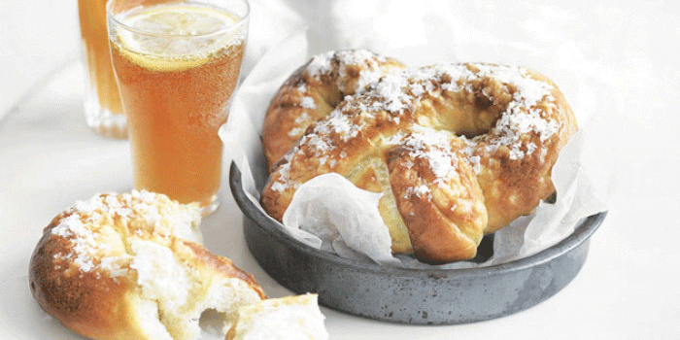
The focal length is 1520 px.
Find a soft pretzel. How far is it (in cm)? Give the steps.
Pixel: (438, 152)
Opposite edges: (269, 178), (575, 128)
Span in the image = √((575 − 269)² + (178 − 128)²) = 310 px
True span ≈ 18.5 cm
Depth = focal length × true span / span in the image = 1520 × 18.5 / 310 = 90.7 cm
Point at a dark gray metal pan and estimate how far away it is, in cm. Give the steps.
Pixel: (413, 283)
Opposite edges: (258, 262), (564, 286)
Span in the image = √((564 − 258)² + (286 − 262)²) = 307 px
True span ≈ 18.0 cm
Depth = focal length × true span / span in the image = 1520 × 18.0 / 307 = 89.1 cm
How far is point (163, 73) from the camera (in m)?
0.965
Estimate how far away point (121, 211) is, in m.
0.907
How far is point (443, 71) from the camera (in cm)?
95.0
